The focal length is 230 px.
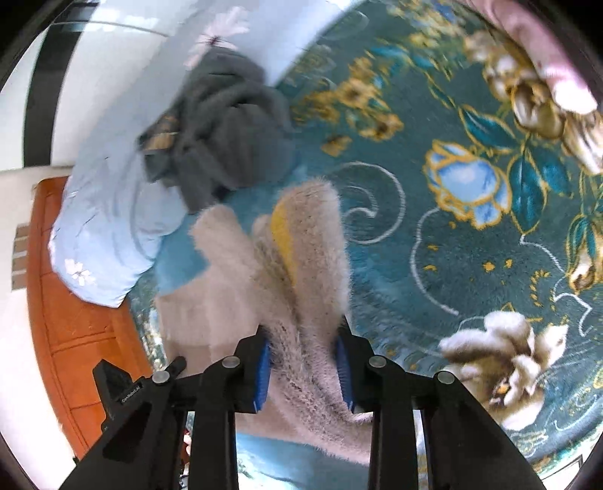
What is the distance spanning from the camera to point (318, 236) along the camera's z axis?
12.4 centimetres

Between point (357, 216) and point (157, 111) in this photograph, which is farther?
point (157, 111)

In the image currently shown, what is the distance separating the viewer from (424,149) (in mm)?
189

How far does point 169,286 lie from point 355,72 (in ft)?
2.02

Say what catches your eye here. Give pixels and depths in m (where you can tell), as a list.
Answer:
- dark teal flowered blanket (471,226): 0.171 m
- orange wooden headboard (75,320)
- pale blue pillow (109,226): 0.532 m

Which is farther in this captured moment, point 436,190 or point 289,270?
point 436,190

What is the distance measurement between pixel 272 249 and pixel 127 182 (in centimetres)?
65.0

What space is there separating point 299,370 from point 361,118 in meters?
0.25

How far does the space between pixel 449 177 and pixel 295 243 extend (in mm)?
168

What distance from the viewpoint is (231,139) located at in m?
0.25

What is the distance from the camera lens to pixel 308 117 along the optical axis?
258 mm

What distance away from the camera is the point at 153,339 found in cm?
70.2

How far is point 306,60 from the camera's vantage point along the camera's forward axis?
0.25 meters

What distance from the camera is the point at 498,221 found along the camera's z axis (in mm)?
153

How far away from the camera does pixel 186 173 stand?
297 millimetres

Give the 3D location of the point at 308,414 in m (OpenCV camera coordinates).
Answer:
(0.003, 0.082, 0.099)

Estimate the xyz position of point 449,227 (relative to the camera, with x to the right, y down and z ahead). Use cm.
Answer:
(13.8, -2.6, 18.4)

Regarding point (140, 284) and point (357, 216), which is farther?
point (140, 284)
